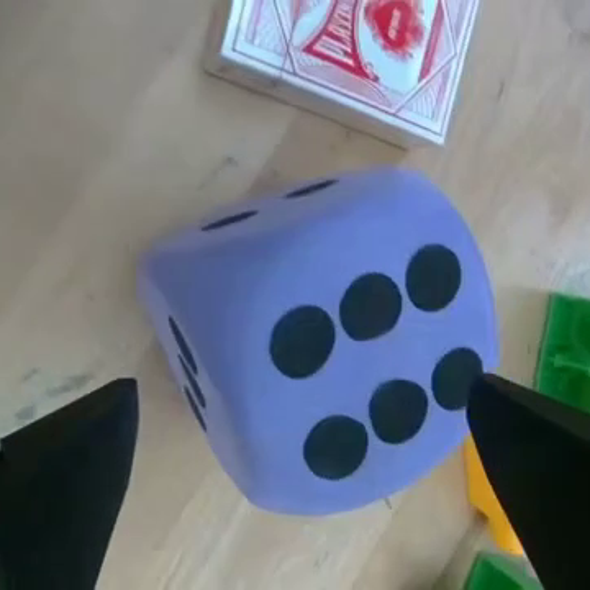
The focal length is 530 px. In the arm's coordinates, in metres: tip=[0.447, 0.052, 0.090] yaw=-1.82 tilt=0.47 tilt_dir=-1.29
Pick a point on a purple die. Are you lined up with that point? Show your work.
Purple die: at (322, 385)
Where the gripper would land: (276, 379)
Gap right in the picture ≈ 0.011 m
Gap up in the picture ≈ -0.003 m
Picture right, in the arm's axes = (cos(yaw), sin(yaw)) = (cos(-1.82), sin(-1.82)) = (-0.247, -0.969)
Picture up, in the arm's axes = (-sin(yaw), cos(yaw)) = (0.969, -0.247)
Move = gap right * picture right + gap up * picture up = 0.011 * (-0.247, -0.969) + (-0.003) * (0.969, -0.247) = (-0.006, -0.010) m
Target = tip + move = (0.447, 0.052) + (-0.006, -0.010) = (0.441, 0.042) m
Length of the move = sqrt((-0.006)^2 + (-0.010)^2) = 0.012 m
Lined up (within 0.02 m)? 0.012 < 0.02, so yes
